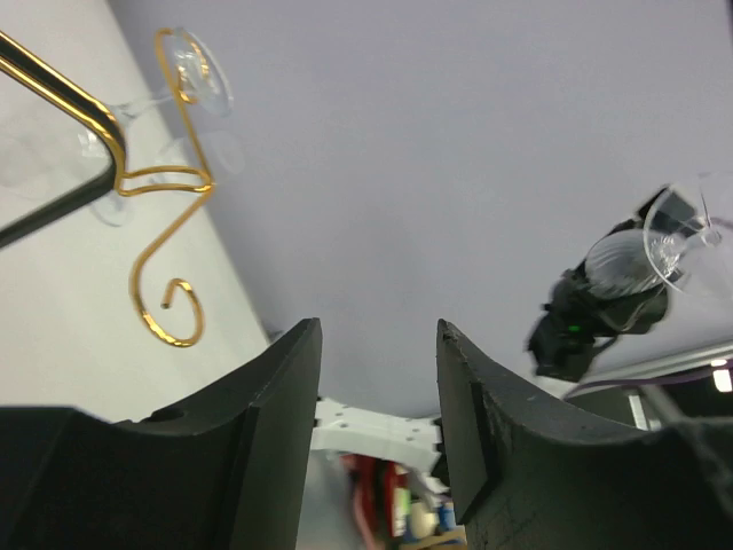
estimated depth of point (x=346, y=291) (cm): 93
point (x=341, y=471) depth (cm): 102
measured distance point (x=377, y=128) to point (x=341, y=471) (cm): 75
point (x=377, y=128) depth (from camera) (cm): 82
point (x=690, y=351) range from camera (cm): 87
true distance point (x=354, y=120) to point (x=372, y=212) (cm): 17
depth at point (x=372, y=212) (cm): 87
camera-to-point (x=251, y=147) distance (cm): 86
